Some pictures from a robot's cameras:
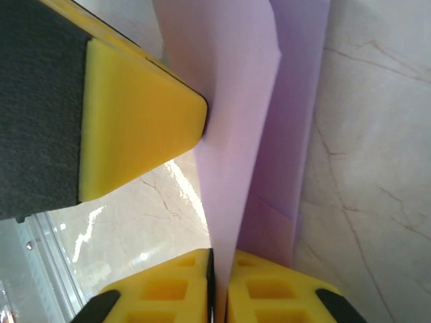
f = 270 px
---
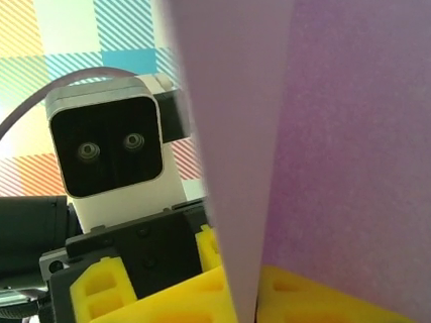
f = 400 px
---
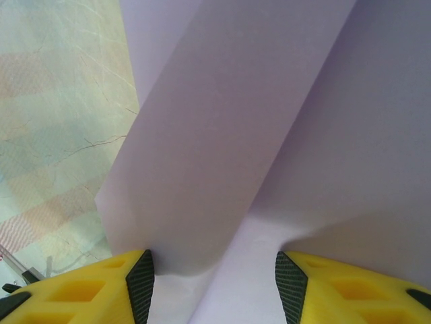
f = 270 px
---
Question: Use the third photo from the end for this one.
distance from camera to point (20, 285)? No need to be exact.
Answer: ~37 centimetres

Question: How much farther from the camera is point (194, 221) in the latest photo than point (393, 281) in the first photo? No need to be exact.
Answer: 3 centimetres

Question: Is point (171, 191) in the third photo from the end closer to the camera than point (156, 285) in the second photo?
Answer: yes

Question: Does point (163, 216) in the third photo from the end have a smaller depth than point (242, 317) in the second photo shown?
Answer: no

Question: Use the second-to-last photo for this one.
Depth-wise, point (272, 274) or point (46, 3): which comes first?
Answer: point (272, 274)

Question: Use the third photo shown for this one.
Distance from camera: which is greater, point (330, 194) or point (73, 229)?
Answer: point (73, 229)

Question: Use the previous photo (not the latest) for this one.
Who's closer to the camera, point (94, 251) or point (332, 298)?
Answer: point (332, 298)

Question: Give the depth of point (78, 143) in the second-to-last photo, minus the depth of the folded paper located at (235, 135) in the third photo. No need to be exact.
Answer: 9 centimetres

